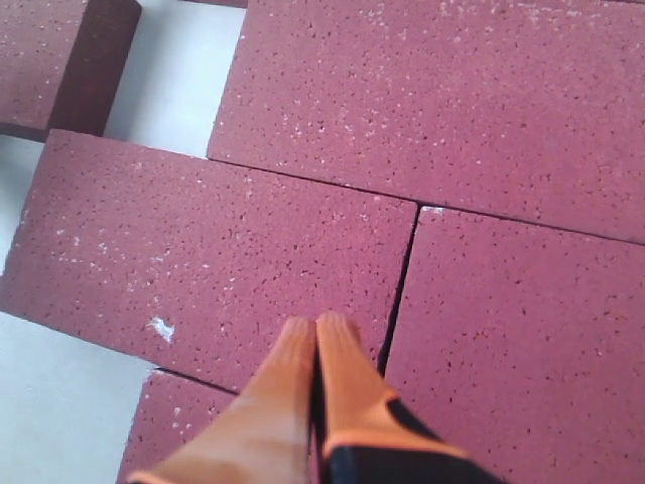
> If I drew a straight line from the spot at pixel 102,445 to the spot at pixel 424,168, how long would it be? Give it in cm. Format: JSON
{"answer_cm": 26.8}
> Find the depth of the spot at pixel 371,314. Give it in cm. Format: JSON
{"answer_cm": 25.3}
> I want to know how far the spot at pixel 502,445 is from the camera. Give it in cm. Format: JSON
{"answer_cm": 22.8}
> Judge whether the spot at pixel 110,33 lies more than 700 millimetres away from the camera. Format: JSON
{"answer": false}
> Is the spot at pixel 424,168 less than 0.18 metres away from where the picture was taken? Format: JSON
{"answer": false}
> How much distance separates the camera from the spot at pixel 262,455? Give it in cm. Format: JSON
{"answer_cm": 6.4}
